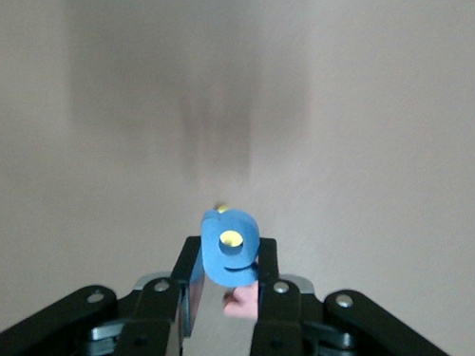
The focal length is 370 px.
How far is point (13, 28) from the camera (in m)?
0.211
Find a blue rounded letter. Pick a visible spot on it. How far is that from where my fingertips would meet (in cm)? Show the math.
Where the fingertips would meet: at (230, 271), depth ~ 16.4 cm
Blue rounded letter: at (231, 259), depth ~ 14.9 cm
Ahead = object depth - fingertip depth = 14.9 - 16.4 = -1.5 cm
Right of the fingertips ~ 0.1 cm
Down from the fingertips ~ -1.0 cm
Total distance = sqrt(ahead**2 + right**2 + down**2) = sqrt((-1.5)**2 + 0.1**2 + (-1.0)**2) = 1.8 cm
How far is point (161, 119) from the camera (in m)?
0.221
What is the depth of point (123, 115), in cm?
22.0
